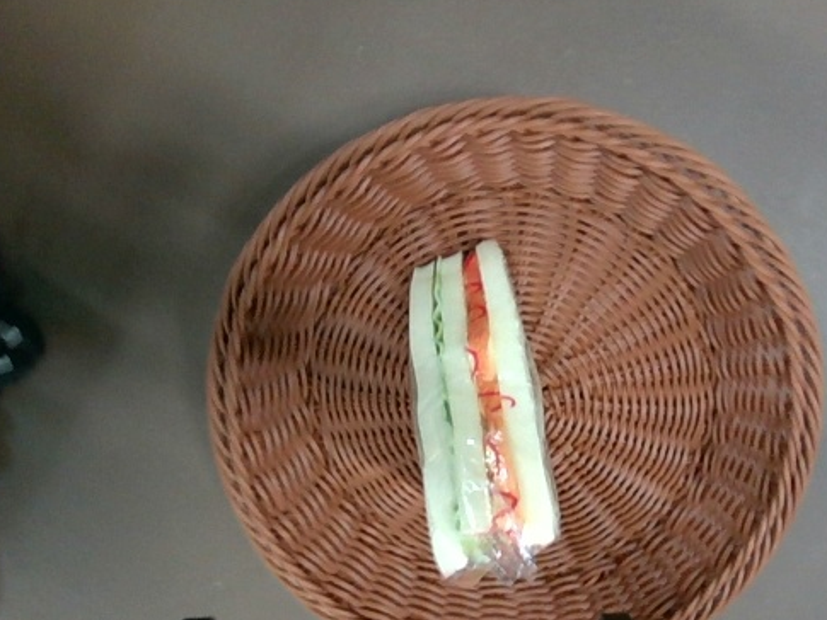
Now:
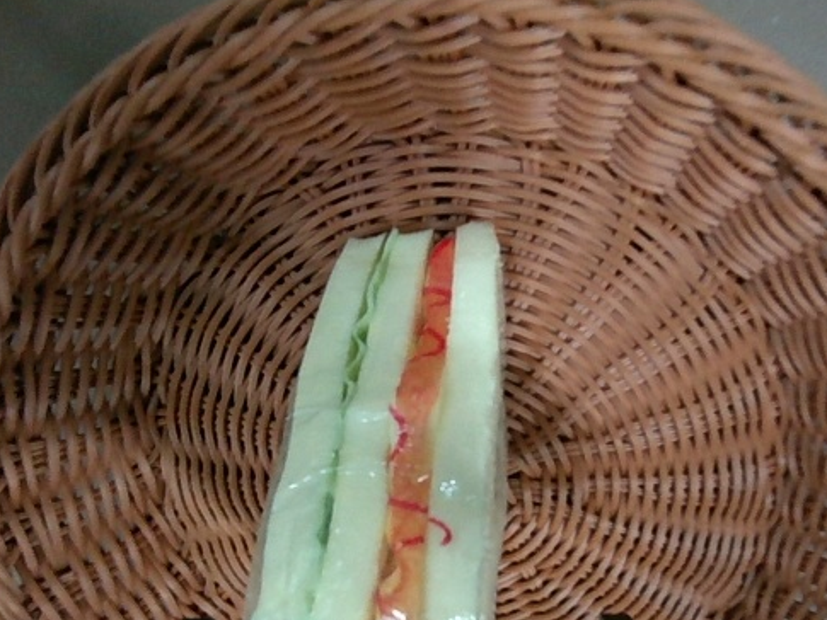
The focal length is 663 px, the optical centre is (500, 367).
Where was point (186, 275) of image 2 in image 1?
[318, 316]
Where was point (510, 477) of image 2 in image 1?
[543, 389]
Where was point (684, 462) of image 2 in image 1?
[644, 354]
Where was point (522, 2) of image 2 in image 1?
[485, 122]
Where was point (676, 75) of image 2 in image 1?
[573, 137]
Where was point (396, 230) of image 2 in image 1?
[440, 257]
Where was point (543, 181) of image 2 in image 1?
[517, 208]
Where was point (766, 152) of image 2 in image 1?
[632, 164]
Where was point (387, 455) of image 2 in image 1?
[471, 372]
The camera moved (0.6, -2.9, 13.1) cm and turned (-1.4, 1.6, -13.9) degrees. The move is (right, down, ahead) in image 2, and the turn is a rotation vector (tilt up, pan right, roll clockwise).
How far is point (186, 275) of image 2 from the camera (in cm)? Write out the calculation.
Same point in image 1: (318, 316)
Lens distortion: small
With the camera's turn undone = (318, 316) rotated by (1.4, -1.6, 13.9) degrees = (317, 254)
Disparity in x = 317 − 186 = 131 px
Pixels from centre = 317 − 500 = -183 px
Depth = (focal length × move right − pixels from centre × move ahead) ÷ disparity = (663 × 0.6 − (-183) × 13.1) ÷ 131 = (397.8 − (-2397.3)) ÷ 131 = 2795.1 ÷ 131 = 21.3 cm
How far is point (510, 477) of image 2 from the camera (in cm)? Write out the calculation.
Same point in image 1: (543, 389)
Lens distortion: small
With the camera's turn undone = (543, 389) rotated by (1.4, -1.6, 13.9) degrees = (520, 380)
Disparity in y = 380 − 477 = -97 px
Pixels from centre = 380 − 367 = 13 px
Depth = (focal length × move down − pixels from centre × move ahead) ÷ disparity = (663 × (-2.9) − 13 × 13.1) ÷ (-97) = (-1922.7 − 170.3) ÷ (-97) = -2093 ÷ (-97) = 21.6 cm
